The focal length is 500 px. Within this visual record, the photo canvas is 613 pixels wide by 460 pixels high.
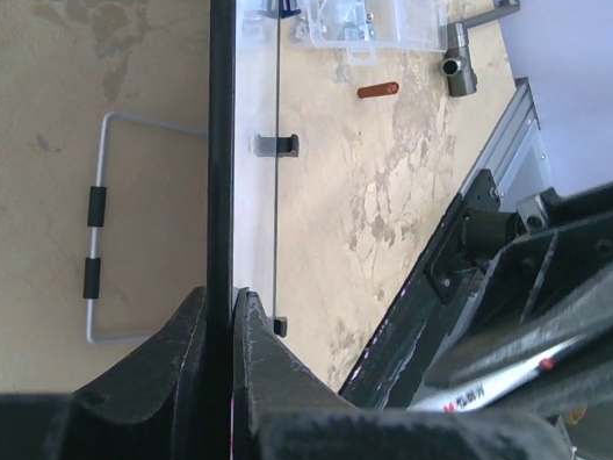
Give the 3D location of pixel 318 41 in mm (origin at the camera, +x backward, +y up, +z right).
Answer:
(-424, 161, 9)

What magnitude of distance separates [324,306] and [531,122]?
1.785 ft

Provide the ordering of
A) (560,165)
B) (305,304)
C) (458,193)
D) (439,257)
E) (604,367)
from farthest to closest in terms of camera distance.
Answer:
(560,165)
(458,193)
(439,257)
(305,304)
(604,367)

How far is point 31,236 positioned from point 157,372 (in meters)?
0.250

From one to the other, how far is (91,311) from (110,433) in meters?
0.307

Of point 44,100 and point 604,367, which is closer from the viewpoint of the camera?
point 604,367

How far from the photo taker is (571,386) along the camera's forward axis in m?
0.163

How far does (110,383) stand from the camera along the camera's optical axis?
77 millimetres

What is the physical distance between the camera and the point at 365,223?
1.763 ft

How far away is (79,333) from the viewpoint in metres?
0.314

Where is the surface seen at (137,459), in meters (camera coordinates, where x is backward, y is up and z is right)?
(-0.046, -0.022, -0.016)

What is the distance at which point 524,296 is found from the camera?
19.2 cm

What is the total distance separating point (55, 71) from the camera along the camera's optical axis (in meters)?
0.290

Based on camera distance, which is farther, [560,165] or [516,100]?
[560,165]

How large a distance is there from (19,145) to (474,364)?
26.7 cm

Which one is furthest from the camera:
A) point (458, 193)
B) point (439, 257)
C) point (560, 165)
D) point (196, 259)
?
point (560, 165)

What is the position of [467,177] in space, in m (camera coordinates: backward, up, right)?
(-0.700, 0.072, 0.214)

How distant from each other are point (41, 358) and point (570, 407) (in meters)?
0.281

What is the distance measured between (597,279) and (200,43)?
12.15 inches

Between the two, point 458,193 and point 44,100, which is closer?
point 44,100

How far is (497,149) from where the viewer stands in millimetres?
756

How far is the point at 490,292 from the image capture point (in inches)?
7.93

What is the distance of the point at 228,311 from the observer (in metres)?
0.114
